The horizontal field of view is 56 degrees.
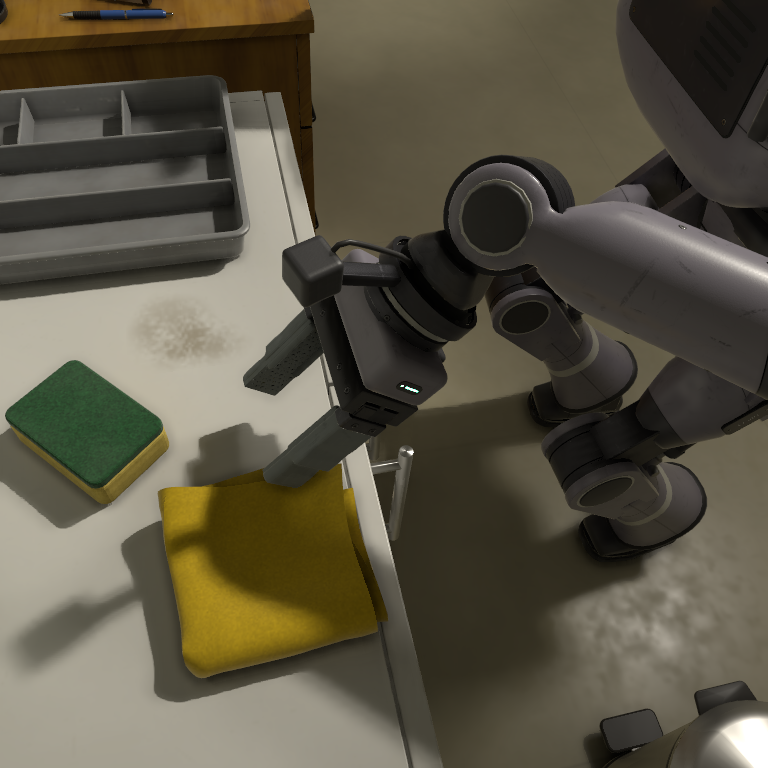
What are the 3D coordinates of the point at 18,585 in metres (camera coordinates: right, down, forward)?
(-0.235, 0.130, 0.468)

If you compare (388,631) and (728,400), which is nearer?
(388,631)

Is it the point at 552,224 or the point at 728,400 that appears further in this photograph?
the point at 728,400

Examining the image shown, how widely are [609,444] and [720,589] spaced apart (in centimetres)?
54.6

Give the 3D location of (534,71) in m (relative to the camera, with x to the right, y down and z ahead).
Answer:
(0.474, -0.983, 2.289)

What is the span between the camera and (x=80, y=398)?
0.52 m

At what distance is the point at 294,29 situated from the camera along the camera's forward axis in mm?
964

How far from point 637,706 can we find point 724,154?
0.93 meters

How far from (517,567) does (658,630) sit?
263 millimetres

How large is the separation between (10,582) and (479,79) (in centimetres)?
214.2

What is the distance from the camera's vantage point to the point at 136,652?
1.470 ft

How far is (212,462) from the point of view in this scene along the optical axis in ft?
1.73

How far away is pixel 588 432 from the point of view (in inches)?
39.92

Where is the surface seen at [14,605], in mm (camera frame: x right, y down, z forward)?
(-234, 140, 461)

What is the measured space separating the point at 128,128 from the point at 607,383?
3.226ft

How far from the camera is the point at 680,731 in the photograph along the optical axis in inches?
35.13

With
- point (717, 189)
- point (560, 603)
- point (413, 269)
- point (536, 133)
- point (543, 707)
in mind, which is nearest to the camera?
point (413, 269)

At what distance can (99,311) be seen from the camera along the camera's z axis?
603 mm

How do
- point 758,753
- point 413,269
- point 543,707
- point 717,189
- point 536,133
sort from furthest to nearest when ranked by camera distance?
1. point 536,133
2. point 543,707
3. point 758,753
4. point 717,189
5. point 413,269

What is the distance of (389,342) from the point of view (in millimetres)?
406

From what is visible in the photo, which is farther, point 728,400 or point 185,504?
point 728,400

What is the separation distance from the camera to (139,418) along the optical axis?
508mm

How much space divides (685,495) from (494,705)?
0.47 m
